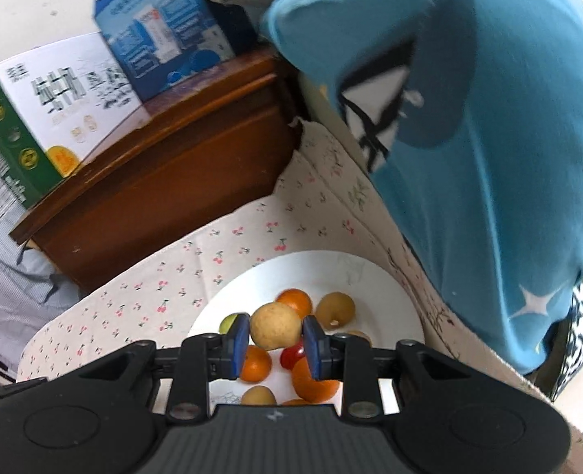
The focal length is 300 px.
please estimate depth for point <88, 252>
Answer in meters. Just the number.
0.393

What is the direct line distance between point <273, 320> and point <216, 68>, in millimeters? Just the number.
400

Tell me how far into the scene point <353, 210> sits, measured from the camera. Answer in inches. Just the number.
10.1

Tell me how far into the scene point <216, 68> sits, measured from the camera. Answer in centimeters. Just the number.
39.2

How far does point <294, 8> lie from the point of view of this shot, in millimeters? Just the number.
165

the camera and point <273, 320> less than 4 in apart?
no

